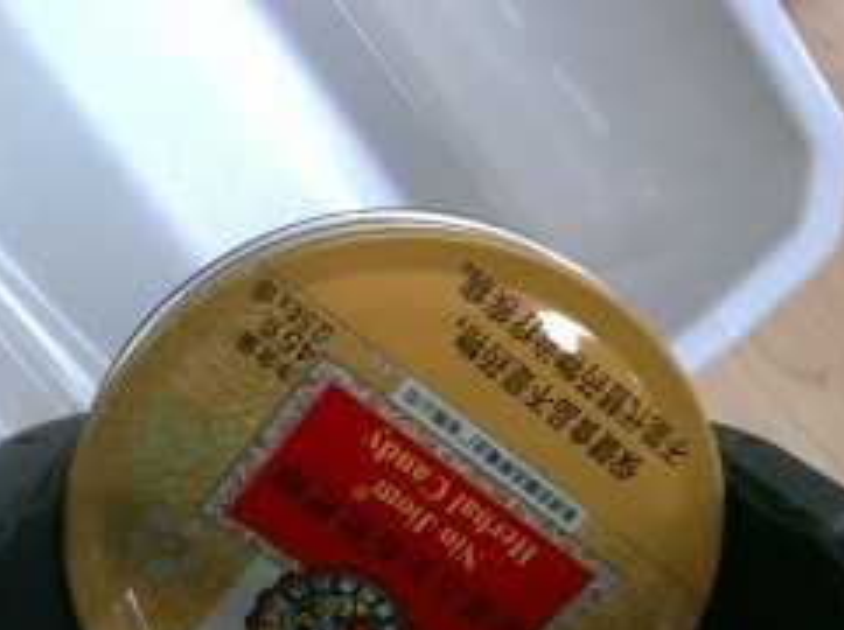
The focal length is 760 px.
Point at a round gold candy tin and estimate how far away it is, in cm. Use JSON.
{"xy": [393, 484], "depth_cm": 7.5}
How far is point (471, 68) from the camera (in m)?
0.24
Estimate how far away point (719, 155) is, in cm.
24.9
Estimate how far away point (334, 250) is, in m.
0.07
